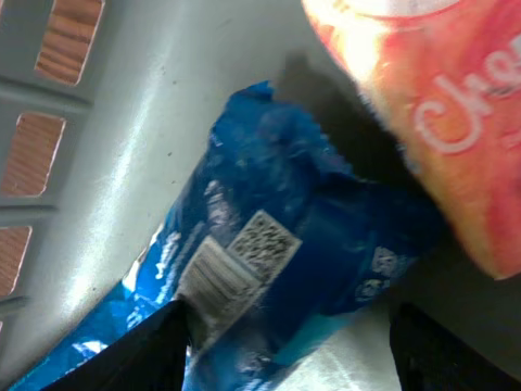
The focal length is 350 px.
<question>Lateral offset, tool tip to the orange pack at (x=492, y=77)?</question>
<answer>right 0.037 metres</answer>
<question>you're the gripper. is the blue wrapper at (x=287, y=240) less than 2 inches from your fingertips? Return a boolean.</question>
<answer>true</answer>
